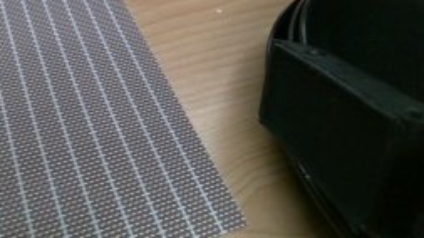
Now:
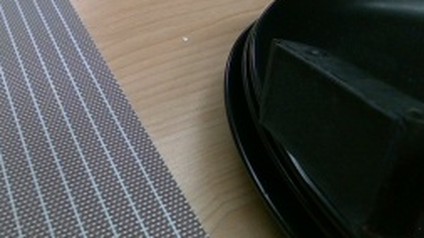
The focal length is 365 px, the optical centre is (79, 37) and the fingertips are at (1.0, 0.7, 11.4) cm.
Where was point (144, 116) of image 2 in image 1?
[178, 86]
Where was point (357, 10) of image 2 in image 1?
out of view
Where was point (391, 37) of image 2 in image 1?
out of view
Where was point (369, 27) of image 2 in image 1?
[414, 15]
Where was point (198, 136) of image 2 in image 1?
[230, 111]
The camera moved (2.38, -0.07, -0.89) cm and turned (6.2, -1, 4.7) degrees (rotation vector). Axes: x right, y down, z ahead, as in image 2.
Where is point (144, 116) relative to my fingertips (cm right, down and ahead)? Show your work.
Same point in image 1: (178, 86)
Lens distortion: small
With the camera's turn undone = (178, 86) rotated by (-6.2, 1, -4.7) degrees = (192, 118)
Disparity in x = 192 - 144 = 48 px
Pixels from centre = 192 - 79 = 113 px
Depth = (focal length * move right - pixels from centre * move ahead) / disparity = (365 * 2.38 - 113 * (-0.89)) / 48 = (868.7 - (-100.57)) / 48 = 969.27 / 48 = 20.2 cm
Right of the camera = (x - centre x) * depth / focal length = (144 - 79) * 20.2 / 365 = 3.6 cm
Down from the camera = (y - centre y) * depth / focal length = (116 - 37) * 20.2 / 365 = 4.4 cm
From the fingertips = (right, down, depth) - fingertips = (3.6, 4.4, 20.2) - (1.0, 0.7, 11.4) = (2.6, 3.7, 8.8) cm
Between the fingers? no
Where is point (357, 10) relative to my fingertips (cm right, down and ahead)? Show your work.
Same point in image 1: out of view, so can't triangulate
Depth ≈ 22.9 cm
Right of the camera ≈ 17.7 cm
Down from the camera ≈ -1.7 cm
From the fingertips = (right, down, depth) - fingertips = (17.7, -1.7, 22.9) - (1.0, 0.7, 11.4) = (16.7, -2.4, 11.5) cm
Between the fingers? no
